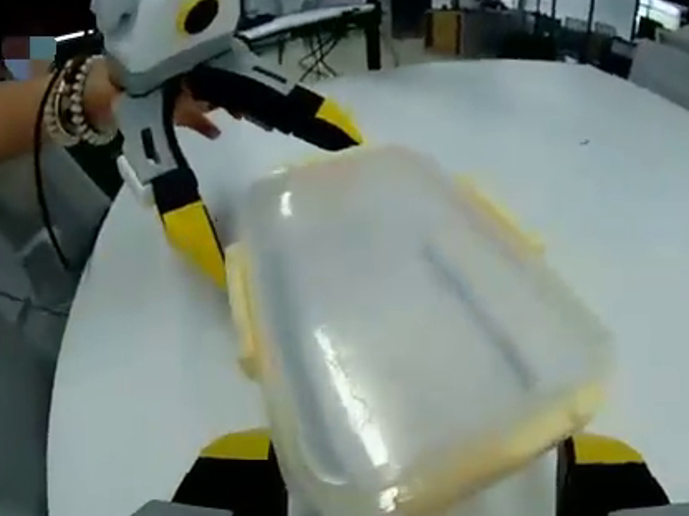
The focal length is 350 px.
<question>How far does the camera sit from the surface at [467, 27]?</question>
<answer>397.1 centimetres.</answer>
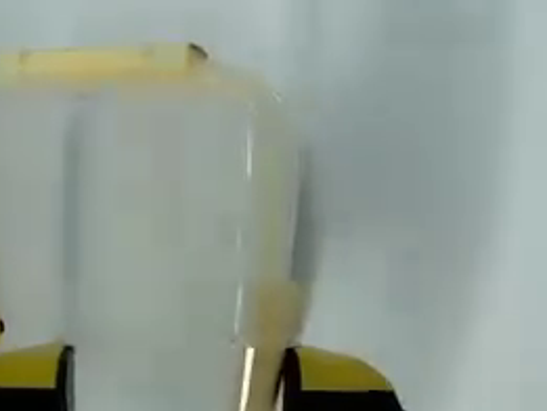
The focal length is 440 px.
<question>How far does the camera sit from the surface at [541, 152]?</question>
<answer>15.8 centimetres.</answer>
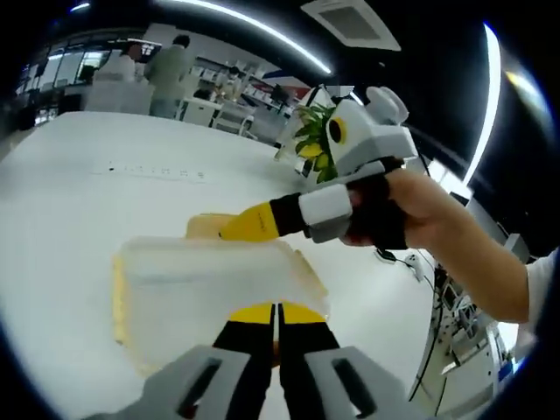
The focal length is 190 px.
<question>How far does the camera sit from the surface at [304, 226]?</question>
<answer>11.1 centimetres.</answer>
